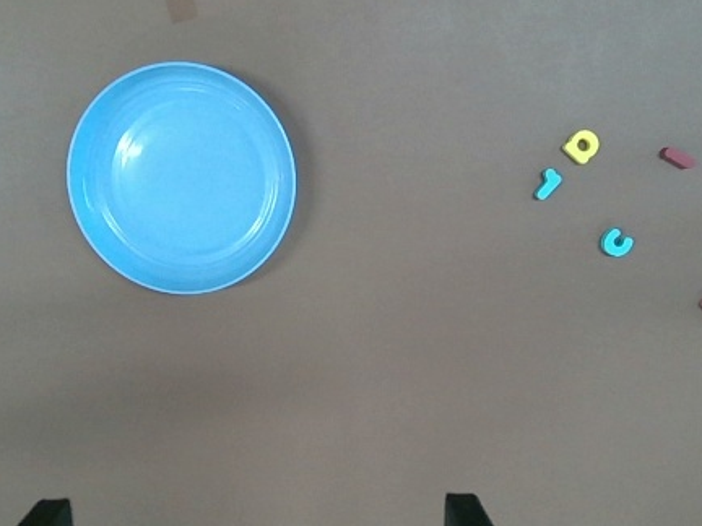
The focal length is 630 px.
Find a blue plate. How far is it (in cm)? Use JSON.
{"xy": [179, 164], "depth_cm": 55.4}
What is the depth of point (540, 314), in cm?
57.9
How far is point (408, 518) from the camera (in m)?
0.628
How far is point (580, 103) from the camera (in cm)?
53.9
